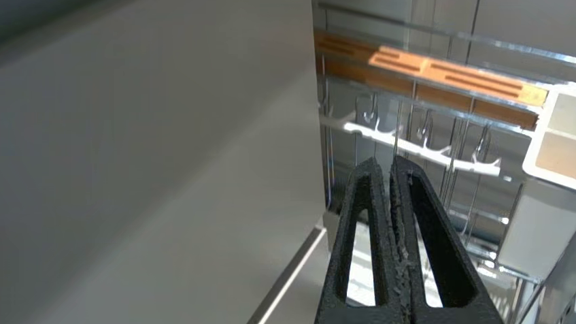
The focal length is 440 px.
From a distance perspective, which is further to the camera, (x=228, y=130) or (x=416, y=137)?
(x=416, y=137)

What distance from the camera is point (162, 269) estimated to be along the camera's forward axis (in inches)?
12.72

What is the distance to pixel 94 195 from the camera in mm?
258

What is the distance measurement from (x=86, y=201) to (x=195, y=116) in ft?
0.290

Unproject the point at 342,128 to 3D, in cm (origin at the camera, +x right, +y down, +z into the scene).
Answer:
(7.2, -4.3, 58.9)

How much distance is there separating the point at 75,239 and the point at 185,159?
0.085 metres

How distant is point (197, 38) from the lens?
0.289 m

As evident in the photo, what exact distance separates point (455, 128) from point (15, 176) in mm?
468

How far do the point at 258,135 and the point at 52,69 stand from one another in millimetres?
182

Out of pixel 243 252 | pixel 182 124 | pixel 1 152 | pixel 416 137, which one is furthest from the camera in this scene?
pixel 416 137

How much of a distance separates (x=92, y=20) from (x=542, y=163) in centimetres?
40.7

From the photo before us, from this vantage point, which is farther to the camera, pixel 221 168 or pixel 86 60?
pixel 221 168

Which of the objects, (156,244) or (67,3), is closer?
(67,3)

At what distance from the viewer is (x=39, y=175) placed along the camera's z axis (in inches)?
9.00

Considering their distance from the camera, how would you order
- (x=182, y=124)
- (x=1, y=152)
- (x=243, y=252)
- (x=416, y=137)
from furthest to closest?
(x=416, y=137) > (x=243, y=252) > (x=182, y=124) > (x=1, y=152)

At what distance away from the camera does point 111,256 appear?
0.280m

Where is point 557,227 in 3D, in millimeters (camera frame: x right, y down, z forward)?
(270, 65, 410)

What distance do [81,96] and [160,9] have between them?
0.215 ft

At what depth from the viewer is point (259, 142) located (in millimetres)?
384

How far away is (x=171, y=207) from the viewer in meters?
0.314

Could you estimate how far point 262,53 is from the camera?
352 mm

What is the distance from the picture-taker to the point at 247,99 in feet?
1.158

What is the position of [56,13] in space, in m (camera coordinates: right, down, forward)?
(-0.104, -0.067, 0.218)
